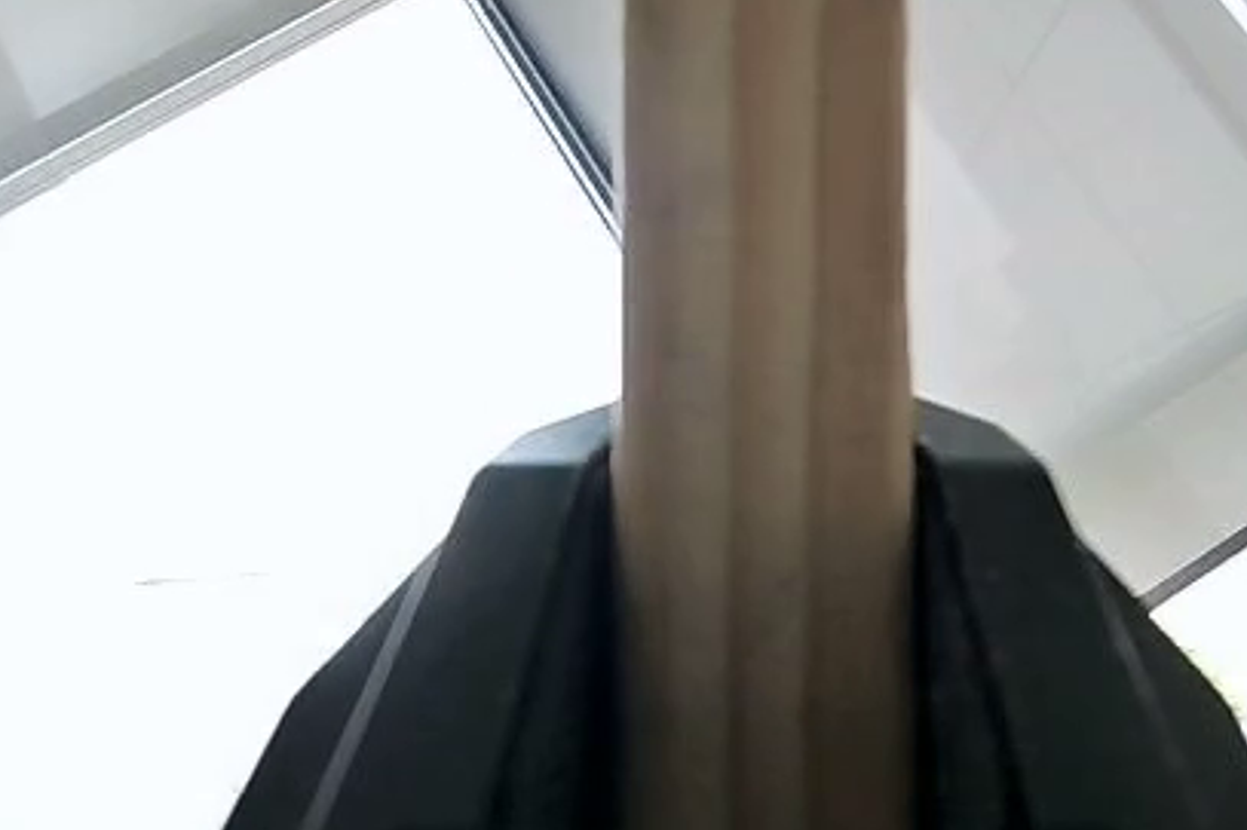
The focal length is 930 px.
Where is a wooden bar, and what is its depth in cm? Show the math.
Location: (770, 418)
Edges: (626, 329), (905, 329)
Span in the image = 905 − 626 = 279 px
Actual span ≈ 2.2 cm
Distance from the camera = focal length × actual span / span in the image = 930 × 2.2 / 279 = 7.3 cm
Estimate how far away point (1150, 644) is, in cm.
6.5
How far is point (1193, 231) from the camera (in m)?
1.655
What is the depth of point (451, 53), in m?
1.620
